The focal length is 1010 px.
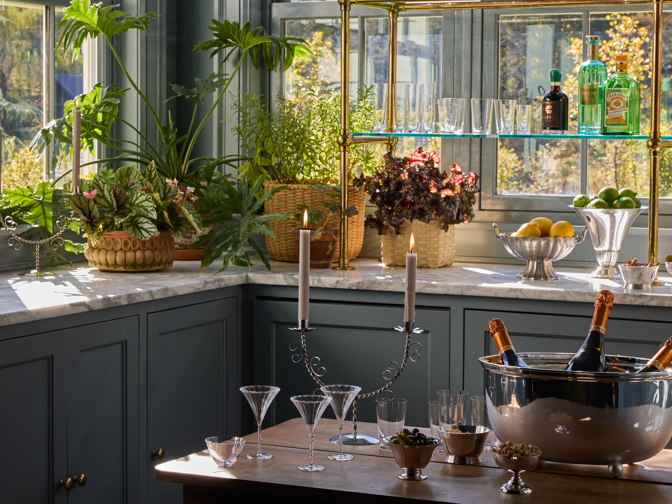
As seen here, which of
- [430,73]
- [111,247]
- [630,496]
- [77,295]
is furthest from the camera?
[430,73]

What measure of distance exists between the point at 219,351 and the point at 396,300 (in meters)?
0.59

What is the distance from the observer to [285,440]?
1863 millimetres

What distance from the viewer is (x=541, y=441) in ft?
5.43

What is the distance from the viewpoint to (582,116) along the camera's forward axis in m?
3.39

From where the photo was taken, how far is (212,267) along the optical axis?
3.50 metres

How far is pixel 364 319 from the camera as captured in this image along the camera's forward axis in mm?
3220

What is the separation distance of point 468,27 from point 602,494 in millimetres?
2518

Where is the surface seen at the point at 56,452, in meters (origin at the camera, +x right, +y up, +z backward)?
(-0.71, -0.51, -2.57)

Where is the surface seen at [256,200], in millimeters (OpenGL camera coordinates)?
(-270, 176, -3453)

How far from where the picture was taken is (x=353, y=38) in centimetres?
390

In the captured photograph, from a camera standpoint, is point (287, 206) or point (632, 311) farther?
point (287, 206)

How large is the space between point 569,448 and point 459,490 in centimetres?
21

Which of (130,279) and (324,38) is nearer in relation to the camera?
(130,279)

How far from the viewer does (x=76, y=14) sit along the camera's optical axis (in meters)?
3.42

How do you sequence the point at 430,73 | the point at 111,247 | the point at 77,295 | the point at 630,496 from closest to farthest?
the point at 630,496 → the point at 77,295 → the point at 111,247 → the point at 430,73

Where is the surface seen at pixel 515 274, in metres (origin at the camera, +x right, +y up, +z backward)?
(0.60, -0.08, -3.41)

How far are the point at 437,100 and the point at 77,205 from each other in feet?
4.13

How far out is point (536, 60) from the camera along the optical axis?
370cm

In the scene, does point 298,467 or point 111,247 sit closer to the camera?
point 298,467

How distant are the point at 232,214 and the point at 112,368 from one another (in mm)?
1017

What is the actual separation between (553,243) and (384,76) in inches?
40.2

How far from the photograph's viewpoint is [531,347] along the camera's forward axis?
3.07 meters
